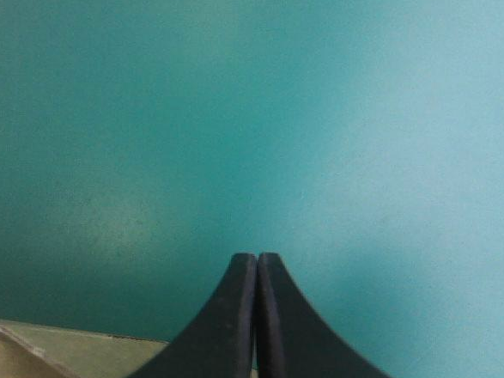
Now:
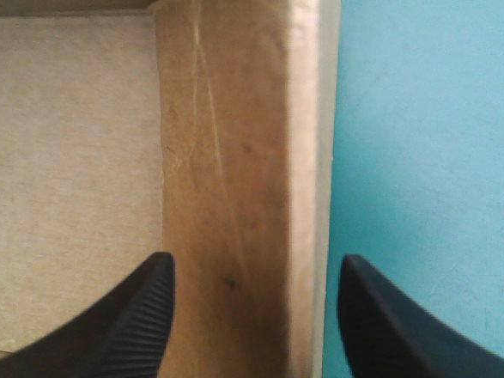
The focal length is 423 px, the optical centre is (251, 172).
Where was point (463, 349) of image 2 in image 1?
on the gripper
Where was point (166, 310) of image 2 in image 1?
on the gripper
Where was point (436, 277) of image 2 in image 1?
out of view
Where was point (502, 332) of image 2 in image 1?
out of view
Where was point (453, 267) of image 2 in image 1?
out of view
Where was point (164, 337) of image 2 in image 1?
on the gripper
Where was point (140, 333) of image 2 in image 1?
on the gripper
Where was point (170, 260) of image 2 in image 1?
on the gripper
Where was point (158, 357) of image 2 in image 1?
on the gripper
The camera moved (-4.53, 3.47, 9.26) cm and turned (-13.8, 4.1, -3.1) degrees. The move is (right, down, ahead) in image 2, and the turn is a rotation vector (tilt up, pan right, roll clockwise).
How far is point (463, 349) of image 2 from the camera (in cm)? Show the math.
In image 1: it moves with the camera, so can't triangulate
Estimated depth ≈ 7.5 cm
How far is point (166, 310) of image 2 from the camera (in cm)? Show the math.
In image 1: it moves with the camera, so can't triangulate
Estimated depth ≈ 11.2 cm
